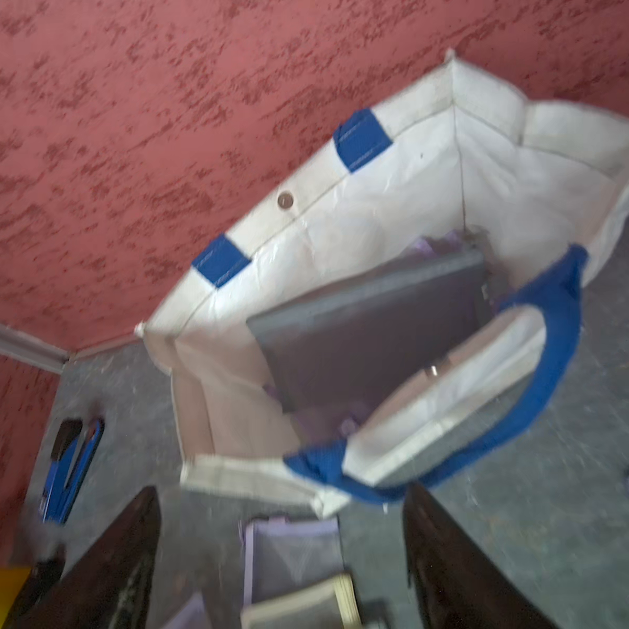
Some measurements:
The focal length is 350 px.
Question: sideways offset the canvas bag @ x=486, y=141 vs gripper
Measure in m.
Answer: It comes to 0.151m to the right.

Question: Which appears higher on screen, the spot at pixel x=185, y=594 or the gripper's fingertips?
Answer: The gripper's fingertips are higher in the frame.

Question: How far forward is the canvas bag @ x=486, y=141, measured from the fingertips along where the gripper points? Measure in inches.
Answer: About 8.5in along the axis.

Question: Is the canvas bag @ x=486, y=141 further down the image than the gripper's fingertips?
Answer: No.

